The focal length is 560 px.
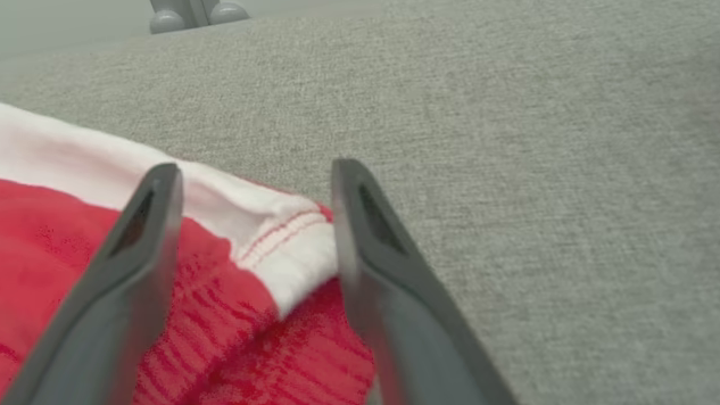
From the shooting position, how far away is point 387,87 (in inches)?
7.76

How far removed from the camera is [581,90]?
0.186m

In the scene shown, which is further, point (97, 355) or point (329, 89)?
point (329, 89)

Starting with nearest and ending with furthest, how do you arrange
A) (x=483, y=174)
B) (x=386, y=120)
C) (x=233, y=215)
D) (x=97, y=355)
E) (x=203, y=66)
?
(x=97, y=355), (x=233, y=215), (x=483, y=174), (x=386, y=120), (x=203, y=66)

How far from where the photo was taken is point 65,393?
0.064 m

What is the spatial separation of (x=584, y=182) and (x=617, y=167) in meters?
0.010

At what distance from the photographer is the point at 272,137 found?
0.597 feet

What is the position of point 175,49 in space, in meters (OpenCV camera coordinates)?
(-0.082, -0.069, 0.239)

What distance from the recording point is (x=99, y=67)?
235 mm

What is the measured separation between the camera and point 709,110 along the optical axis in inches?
6.84

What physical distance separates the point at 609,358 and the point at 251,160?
0.338 feet

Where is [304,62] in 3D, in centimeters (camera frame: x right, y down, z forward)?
(-2.1, -5.5, 21.7)

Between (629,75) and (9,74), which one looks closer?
(629,75)

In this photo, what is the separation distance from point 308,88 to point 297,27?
5.4 cm

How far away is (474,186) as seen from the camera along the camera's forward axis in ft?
0.526

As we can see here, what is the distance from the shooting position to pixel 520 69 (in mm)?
197

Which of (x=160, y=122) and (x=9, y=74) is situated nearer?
(x=160, y=122)

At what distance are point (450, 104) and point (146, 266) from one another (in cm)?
12.7

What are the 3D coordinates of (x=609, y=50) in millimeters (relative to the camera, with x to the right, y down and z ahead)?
(81, -51, 201)

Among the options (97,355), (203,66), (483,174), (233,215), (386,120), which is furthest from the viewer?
(203,66)

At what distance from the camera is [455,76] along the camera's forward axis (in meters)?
0.197

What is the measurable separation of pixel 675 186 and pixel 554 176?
0.026 m

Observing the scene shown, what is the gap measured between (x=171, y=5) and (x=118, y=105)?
1.256 ft
